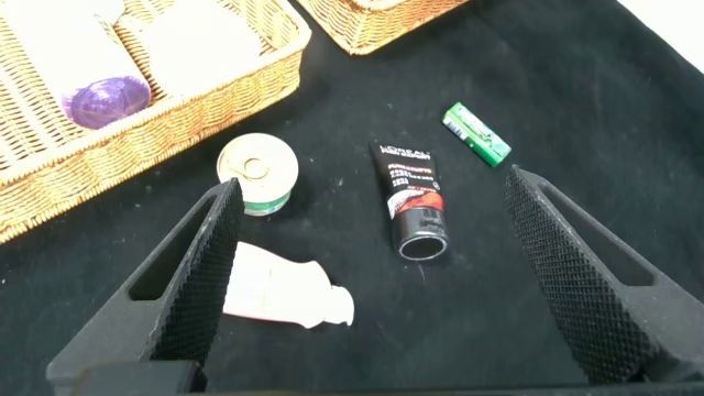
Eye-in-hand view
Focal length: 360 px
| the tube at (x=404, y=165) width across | 4.8 centimetres |
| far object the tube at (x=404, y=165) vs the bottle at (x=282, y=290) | The tube |
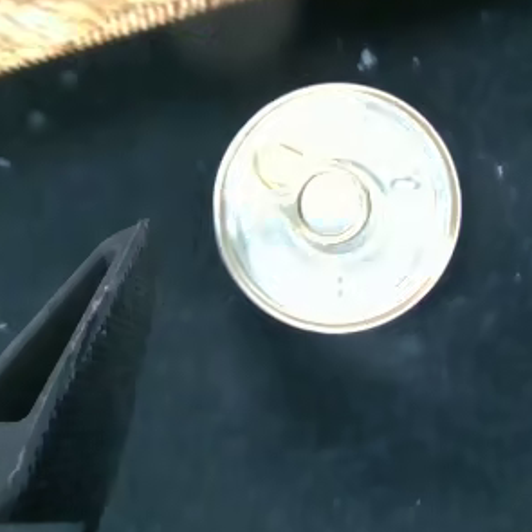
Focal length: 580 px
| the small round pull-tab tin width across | 6.4 centimetres |
